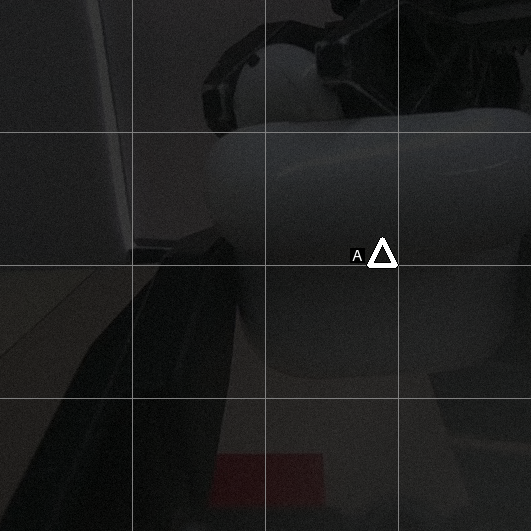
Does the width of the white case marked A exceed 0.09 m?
No
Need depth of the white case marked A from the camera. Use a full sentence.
Measured from the camera, the white case marked A is 0.076 m away.
